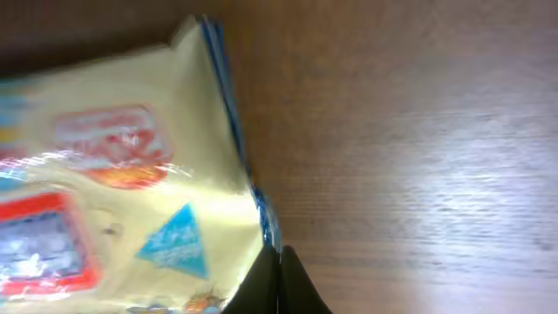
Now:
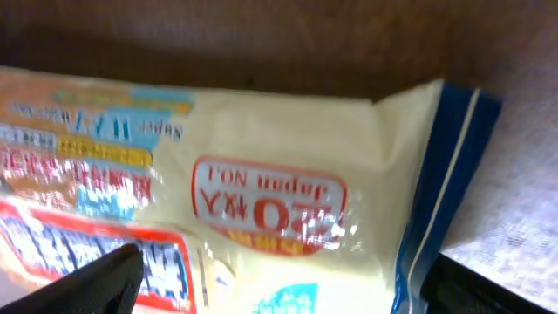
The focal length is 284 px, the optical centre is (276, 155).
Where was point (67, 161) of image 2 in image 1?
out of view
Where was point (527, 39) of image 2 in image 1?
out of view
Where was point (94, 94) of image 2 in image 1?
out of view
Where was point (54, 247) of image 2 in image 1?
out of view
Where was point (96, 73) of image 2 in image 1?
out of view
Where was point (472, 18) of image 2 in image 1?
out of view
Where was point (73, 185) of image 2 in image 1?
out of view
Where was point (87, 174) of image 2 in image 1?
out of view
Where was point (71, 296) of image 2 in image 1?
on the gripper
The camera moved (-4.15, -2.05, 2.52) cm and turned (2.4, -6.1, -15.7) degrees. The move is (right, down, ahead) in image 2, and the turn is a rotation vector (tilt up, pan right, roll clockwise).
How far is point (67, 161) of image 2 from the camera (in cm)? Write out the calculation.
In image 1: out of view, so can't triangulate
Depth by eye ≈ 8.5 cm
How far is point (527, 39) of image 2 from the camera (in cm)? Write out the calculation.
In image 1: out of view, so can't triangulate
Depth by eye ≈ 6.4 cm
